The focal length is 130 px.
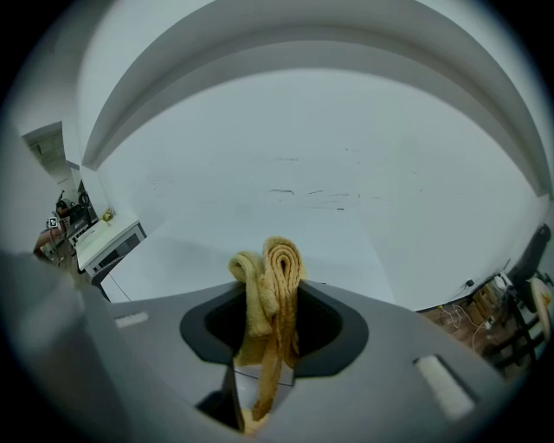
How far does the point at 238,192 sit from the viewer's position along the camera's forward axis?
0.438 meters

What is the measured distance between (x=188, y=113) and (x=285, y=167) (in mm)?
403

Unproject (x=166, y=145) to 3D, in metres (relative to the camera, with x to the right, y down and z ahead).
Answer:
(-0.464, -0.303, 0.406)

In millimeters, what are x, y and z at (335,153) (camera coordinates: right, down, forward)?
(156, -174, 314)

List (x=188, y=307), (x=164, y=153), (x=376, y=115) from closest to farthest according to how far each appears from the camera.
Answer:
1. (x=188, y=307)
2. (x=376, y=115)
3. (x=164, y=153)

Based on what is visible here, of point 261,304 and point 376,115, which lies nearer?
point 261,304

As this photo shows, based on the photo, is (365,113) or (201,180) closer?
(365,113)

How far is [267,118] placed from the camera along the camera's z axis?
0.307 meters

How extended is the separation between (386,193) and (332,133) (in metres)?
0.238

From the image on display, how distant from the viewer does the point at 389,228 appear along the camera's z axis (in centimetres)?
37.2

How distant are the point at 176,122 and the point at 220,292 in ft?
1.984

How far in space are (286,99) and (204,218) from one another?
0.529m

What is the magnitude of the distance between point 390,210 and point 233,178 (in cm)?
53.1

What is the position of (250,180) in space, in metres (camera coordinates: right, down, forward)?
(-0.086, -0.122, 0.407)

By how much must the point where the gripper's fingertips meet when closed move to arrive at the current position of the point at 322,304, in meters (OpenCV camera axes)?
(0.035, 0.002, -0.035)

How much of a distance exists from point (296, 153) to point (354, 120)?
7.08 inches

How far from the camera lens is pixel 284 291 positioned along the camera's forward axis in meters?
0.090

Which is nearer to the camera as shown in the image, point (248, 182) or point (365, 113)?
point (365, 113)

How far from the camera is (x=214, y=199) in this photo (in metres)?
0.476

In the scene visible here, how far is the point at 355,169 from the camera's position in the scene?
12.56 inches

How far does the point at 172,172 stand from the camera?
46.2cm

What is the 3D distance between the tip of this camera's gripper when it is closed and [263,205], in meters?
0.350

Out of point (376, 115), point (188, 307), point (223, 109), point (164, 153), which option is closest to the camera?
point (188, 307)

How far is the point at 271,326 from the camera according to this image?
3.10 inches

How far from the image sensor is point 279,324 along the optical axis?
0.081 m

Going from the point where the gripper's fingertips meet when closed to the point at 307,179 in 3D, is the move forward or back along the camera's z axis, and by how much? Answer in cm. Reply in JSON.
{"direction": "forward", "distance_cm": 25.9}

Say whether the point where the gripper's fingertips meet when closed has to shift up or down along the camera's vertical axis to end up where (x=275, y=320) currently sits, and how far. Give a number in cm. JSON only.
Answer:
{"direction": "down", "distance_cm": 2.1}
